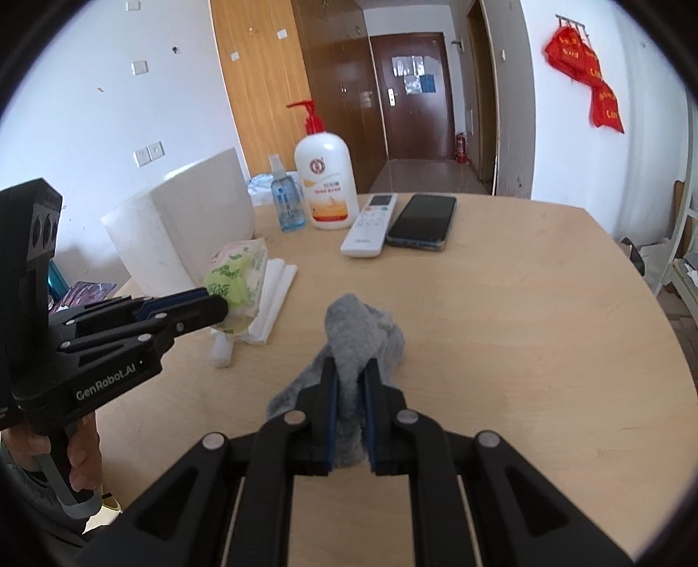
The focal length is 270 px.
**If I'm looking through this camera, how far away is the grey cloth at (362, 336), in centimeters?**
12.0cm

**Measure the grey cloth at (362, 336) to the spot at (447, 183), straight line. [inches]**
117.2in

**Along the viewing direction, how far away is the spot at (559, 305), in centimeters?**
21.2cm

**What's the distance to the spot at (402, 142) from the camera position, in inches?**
136.0in

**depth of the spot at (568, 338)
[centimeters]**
18.2cm

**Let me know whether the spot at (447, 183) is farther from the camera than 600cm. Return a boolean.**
false

